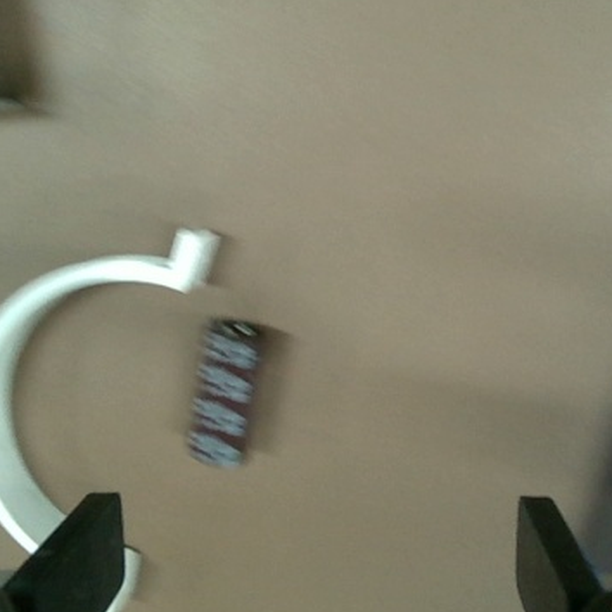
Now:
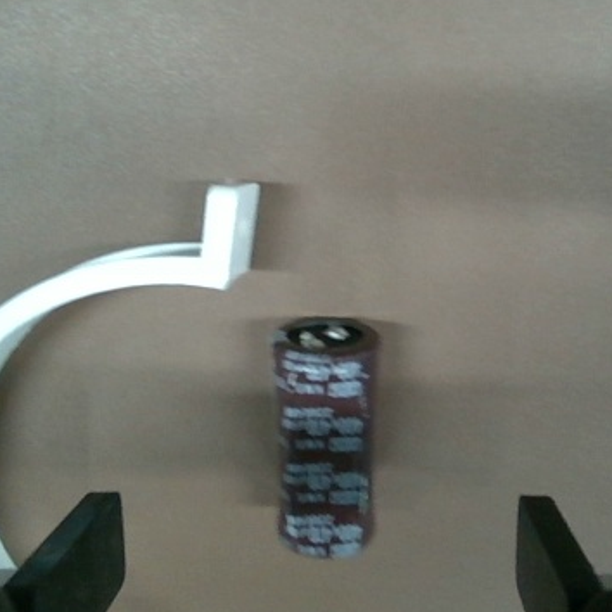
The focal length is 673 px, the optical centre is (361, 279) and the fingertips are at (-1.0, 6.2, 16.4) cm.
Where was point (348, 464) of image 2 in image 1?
[236, 408]
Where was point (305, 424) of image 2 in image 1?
[213, 378]
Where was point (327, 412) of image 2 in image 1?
[229, 374]
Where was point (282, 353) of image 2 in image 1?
[207, 333]
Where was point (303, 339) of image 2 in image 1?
[224, 329]
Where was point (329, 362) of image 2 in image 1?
[237, 345]
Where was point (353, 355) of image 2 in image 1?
[254, 344]
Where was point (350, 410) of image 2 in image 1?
[244, 376]
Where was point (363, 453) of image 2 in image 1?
[249, 405]
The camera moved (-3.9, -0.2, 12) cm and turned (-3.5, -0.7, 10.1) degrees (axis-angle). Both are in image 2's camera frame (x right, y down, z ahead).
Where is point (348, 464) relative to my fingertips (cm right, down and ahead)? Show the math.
Same point in image 1: (236, 408)
Lens distortion: small
Corrected for the turn = (236, 408) rotated by (3.5, 0.7, -10.1) degrees = (266, 385)
Disparity in x = 266 - 348 = -82 px
Pixels from centre = 266 - 361 = -95 px
Depth = (focal length · move right - pixels from centre · move ahead) / disparity = (673 · (-3.9) - (-95) · 12) / (-82) = (-2624.7 - (-1140)) / (-82) = -1484.7 / (-82) = 18.1 cm
Right of the camera = (x - centre x) · depth / focal length = (348 - 361) · 18.1 / 673 = -0.3 cm
Down from the camera = (y - centre y) · depth / focal length = (464 - 279) · 18.1 / 673 = 5.0 cm
From the fingertips = (right, down, depth) - fingertips = (-0.3, 5.0, 18.1) - (-1.0, 6.2, 16.4) = (0.7, -1.2, 1.7) cm
Between the fingers? no
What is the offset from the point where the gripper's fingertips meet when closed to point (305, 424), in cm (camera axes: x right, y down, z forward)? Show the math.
Same point in image 1: (213, 378)
Lens distortion: small
Corrected for the turn = (213, 378) rotated by (3.5, 0.7, -10.1) degrees = (239, 360)
Disparity in x = 239 - 305 = -66 px
Pixels from centre = 239 - 361 = -122 px
Depth = (focal length · move right - pixels from centre · move ahead) / disparity = (673 · (-3.9) - (-122) · 12) / (-66) = (-2624.7 - (-1464)) / (-66) = -1160.7 / (-66) = 17.6 cm
Right of the camera = (x - centre x) · depth / focal length = (305 - 361) · 17.6 / 673 = -1.5 cm
Down from the camera = (y - centre y) · depth / focal length = (424 - 279) · 17.6 / 673 = 3.8 cm
From the fingertips = (right, down, depth) - fingertips = (-1.5, 3.8, 17.6) - (-1.0, 6.2, 16.4) = (-0.5, -2.4, 1.2) cm
Between the fingers? no
